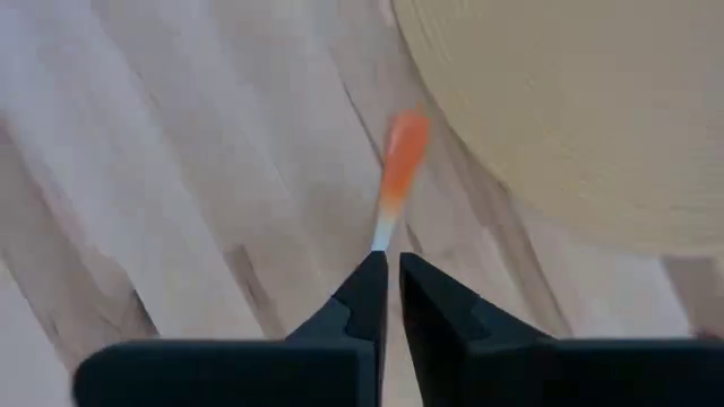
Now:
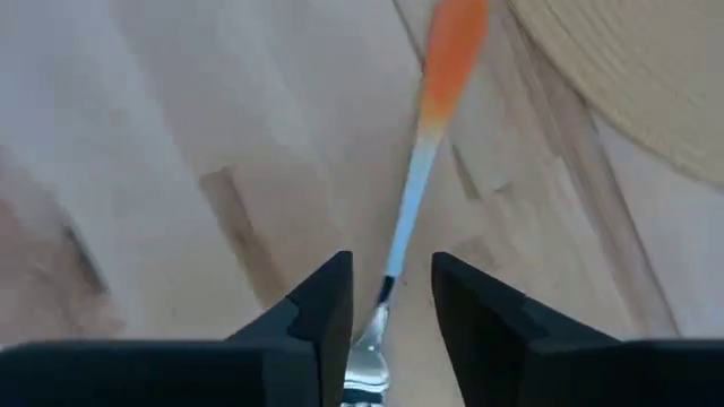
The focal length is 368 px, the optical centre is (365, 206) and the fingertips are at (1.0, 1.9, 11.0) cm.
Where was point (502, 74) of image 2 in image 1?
[441, 168]
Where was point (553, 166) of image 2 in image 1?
[482, 235]
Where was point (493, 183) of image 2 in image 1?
[437, 249]
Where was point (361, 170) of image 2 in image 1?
[339, 241]
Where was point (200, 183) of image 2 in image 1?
[225, 257]
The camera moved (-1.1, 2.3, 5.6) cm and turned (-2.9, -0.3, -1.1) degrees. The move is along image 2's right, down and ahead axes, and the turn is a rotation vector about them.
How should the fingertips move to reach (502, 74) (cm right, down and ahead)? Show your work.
Same point in image 1: (441, 168)
Lens distortion: small
With the camera's turn undone = (441, 168) rotated by (2.9, 0.3, 1.1) degrees = (444, 151)
Disparity in y = 151 − 74 = 77 px
Pixels from centre = 151 − 206 = -55 px
Depth = (focal length × move down − pixels from centre × move ahead) / disparity = (368 × 2.3 − (-55) × 5.6) / 77 = (846.4 − (-308)) / 77 = 1154.4 / 77 = 15.0 cm
Right of the camera = (x − centre x) × depth / focal length = (502 − 365) × 15.0 / 368 = 5.6 cm
Down from the camera = (y − centre y) × depth / focal length = (74 − 206) × 15.0 / 368 = -5.4 cm
Offset = (right, down, depth) − fingertips = (5.6, -5.4, 15.0) − (1.0, 1.9, 11.0) = (4.6, -7.3, 4.0) cm
Would the fingertips close on that exact spot? no
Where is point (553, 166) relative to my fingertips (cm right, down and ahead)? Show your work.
Same point in image 1: (482, 235)
Lens distortion: small
With the camera's turn undone = (482, 235) rotated by (2.9, 0.3, 1.1) degrees = (483, 219)
Disparity in x = 483 − 553 = -70 px
Pixels from centre = 483 − 365 = 118 px
Depth = (focal length × move right − pixels from centre × move ahead) / disparity = (368 × (-1.1) − 118 × 5.6) / (-70) = (-404.8 − 660.8) / (-70) = -1065.6 / (-70) = 15.2 cm
Right of the camera = (x − centre x) × depth / focal length = (553 − 365) × 15.2 / 368 = 7.8 cm
Down from the camera = (y − centre y) × depth / focal length = (166 − 206) × 15.2 / 368 = -1.7 cm
Offset = (right, down, depth) − fingertips = (7.8, -1.7, 15.2) − (1.0, 1.9, 11.0) = (6.8, -3.6, 4.2) cm
Would the fingertips close on that exact spot? no
